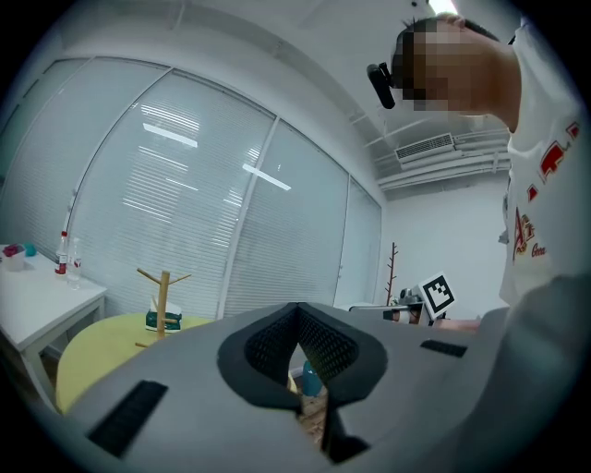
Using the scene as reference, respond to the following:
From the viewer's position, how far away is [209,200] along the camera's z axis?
754 millimetres

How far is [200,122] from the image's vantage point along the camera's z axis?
2.263ft

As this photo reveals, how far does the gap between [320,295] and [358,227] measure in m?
0.982

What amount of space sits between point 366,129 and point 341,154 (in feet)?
3.363

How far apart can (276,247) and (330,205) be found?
2.376 ft

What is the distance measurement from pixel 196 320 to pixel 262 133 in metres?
1.378

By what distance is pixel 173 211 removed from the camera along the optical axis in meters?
0.629

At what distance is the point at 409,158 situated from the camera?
157.6cm

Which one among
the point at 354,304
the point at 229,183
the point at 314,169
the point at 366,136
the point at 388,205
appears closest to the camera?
the point at 229,183

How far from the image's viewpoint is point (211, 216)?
760 millimetres

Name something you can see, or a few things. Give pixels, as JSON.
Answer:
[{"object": "mug tree", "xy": [164, 297]}]

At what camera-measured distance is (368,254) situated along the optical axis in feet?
5.996

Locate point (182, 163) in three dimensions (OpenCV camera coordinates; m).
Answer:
(-0.683, -0.432, 0.649)

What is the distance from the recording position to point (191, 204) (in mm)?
693

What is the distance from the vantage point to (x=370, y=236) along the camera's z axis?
1.894 metres

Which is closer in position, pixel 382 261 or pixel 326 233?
pixel 326 233

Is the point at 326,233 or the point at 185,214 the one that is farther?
the point at 326,233

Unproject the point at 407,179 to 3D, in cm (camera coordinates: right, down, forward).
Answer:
(180.4, -90.0, 180.2)
